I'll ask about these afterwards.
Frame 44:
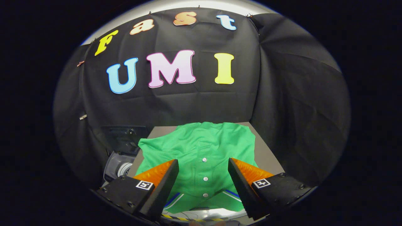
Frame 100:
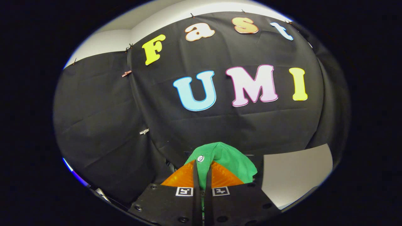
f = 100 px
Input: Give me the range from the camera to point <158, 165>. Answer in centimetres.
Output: 108.0 cm or so.
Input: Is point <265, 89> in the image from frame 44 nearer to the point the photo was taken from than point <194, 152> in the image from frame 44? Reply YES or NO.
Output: NO.
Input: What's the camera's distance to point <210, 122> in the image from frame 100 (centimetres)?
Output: It's about 81.3 cm away.
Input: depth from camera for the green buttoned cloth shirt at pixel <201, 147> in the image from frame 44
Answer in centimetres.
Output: I'd say 25.5 cm.
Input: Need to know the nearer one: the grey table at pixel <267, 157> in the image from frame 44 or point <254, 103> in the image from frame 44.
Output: It looks like the grey table at pixel <267, 157> in the image from frame 44 is nearer.
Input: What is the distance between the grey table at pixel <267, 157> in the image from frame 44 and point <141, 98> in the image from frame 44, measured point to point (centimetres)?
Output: It's about 86.1 cm.
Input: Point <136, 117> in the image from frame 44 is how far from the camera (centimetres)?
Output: I'd say 74.2 cm.
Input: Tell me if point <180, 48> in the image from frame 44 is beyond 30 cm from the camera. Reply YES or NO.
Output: YES.
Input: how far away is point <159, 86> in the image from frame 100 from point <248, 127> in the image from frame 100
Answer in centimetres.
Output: approx 83.3 cm
